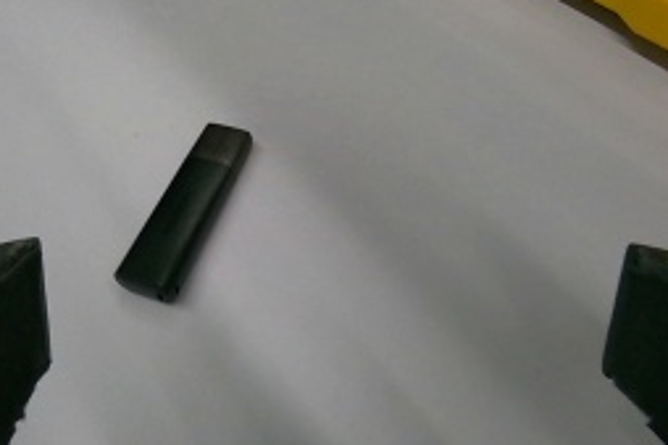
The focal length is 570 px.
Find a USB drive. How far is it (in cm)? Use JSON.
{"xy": [182, 211], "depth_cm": 16.8}
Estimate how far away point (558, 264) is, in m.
0.157
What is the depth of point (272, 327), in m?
0.155
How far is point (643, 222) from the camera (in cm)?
16.2
